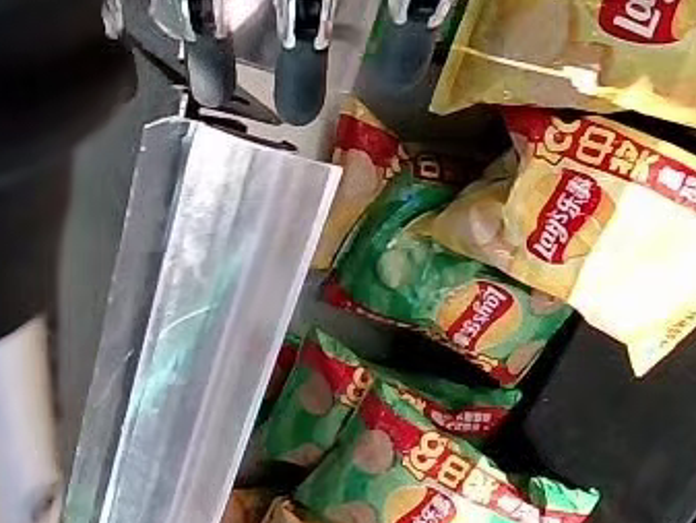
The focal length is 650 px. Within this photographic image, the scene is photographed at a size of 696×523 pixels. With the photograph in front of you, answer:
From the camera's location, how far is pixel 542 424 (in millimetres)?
567

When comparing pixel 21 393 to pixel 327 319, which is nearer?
pixel 21 393

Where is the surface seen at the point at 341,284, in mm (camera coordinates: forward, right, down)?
(543, -6, 19)

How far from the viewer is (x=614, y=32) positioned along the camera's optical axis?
0.394m

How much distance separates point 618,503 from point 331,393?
209 mm

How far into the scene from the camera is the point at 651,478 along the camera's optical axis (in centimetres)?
50.0

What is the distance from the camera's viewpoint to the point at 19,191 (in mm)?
53

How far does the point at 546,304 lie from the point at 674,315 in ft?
0.301

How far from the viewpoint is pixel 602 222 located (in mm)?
446

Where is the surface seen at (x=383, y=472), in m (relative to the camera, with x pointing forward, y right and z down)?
(0.514, 0.024, 0.159)

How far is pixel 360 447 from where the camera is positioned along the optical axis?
525mm

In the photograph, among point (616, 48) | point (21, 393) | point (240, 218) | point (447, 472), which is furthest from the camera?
point (447, 472)

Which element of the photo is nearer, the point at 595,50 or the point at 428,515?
the point at 595,50

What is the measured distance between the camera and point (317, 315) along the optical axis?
56.5 centimetres

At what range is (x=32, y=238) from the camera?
2.26 inches

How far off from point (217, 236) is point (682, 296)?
1.208 feet

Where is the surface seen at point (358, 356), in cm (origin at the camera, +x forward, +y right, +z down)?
(58.1, 0.7, 8.2)

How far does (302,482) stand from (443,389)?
14.2 centimetres

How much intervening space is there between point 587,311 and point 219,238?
36.0 centimetres

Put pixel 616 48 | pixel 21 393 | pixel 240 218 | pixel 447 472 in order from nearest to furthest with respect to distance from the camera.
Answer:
pixel 21 393
pixel 240 218
pixel 616 48
pixel 447 472

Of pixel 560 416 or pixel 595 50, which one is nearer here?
pixel 595 50

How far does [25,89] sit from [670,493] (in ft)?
1.725

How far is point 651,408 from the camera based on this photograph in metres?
0.504
